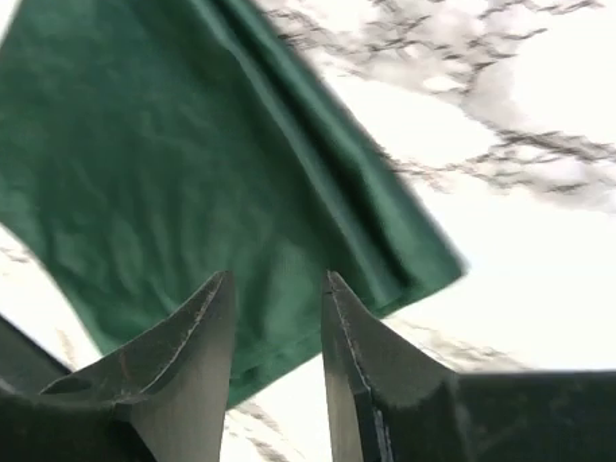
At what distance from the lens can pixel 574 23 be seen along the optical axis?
0.177m

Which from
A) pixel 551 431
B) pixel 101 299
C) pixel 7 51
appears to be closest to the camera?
pixel 551 431

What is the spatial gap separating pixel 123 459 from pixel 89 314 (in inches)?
13.18

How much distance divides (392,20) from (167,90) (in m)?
0.120

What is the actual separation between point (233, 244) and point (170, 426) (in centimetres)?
20.6

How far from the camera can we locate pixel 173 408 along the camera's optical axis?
0.078m

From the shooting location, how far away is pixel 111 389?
0.232 feet

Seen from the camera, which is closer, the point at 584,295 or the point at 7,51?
the point at 584,295

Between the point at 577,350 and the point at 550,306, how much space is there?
0.022 metres

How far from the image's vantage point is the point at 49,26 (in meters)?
0.284

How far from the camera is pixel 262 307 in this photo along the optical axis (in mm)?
288

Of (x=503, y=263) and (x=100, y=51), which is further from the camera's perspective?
(x=100, y=51)

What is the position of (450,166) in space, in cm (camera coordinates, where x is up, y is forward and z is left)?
(2.6, 21.4, -5.8)

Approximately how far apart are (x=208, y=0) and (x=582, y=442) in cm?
24.3

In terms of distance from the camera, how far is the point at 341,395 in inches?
3.28

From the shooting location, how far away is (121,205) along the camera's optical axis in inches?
12.15

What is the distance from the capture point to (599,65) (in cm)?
17.8

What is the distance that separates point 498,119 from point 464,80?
0.020 metres

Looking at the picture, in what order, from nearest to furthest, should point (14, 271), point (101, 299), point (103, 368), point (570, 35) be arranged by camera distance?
point (103, 368) < point (570, 35) < point (101, 299) < point (14, 271)

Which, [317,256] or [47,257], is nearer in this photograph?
[317,256]

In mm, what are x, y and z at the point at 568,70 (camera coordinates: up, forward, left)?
(56, 183, -91)

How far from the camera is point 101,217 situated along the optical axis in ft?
1.052

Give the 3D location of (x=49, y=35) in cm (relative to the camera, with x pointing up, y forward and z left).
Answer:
(10.9, 28.6, 14.4)
